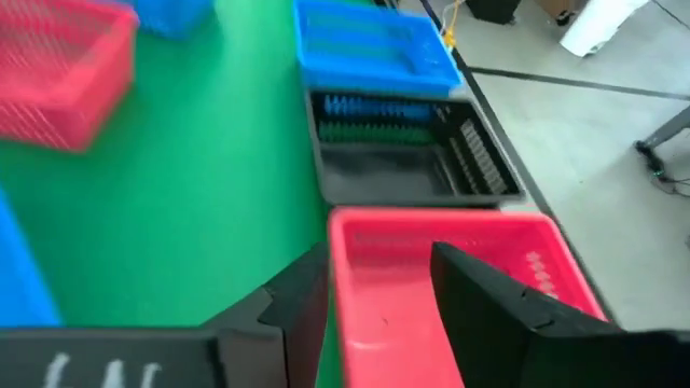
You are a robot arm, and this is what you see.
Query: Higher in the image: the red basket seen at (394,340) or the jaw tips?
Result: The jaw tips
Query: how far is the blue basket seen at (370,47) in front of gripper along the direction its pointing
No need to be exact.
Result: Around 33 centimetres
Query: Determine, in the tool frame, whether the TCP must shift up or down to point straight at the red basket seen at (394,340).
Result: Down
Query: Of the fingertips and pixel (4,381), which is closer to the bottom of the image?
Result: Pixel (4,381)
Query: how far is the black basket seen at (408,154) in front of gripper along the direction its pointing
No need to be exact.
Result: Around 22 centimetres
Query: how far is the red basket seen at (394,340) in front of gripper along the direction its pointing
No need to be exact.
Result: Around 7 centimetres
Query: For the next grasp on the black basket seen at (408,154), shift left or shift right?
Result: Right
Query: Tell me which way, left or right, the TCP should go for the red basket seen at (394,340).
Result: Right
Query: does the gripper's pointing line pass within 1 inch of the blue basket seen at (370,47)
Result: No
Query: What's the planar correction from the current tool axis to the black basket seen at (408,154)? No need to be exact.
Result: 5 centimetres right, 2 centimetres down
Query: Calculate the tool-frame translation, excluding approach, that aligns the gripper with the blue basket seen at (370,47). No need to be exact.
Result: 2 centimetres right, 7 centimetres up
